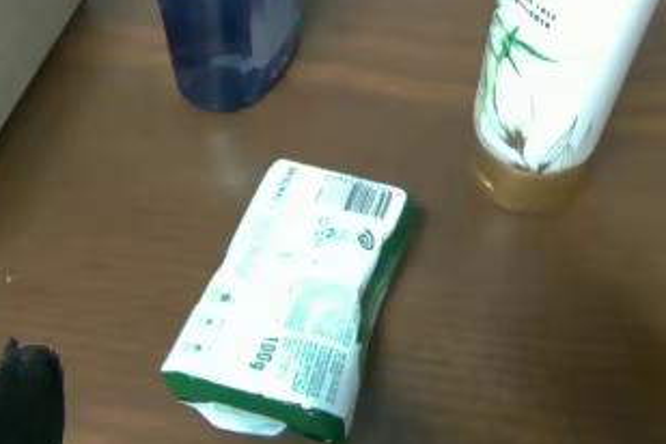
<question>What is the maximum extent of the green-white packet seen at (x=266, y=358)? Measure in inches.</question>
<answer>I'd say 3.4 in.</answer>
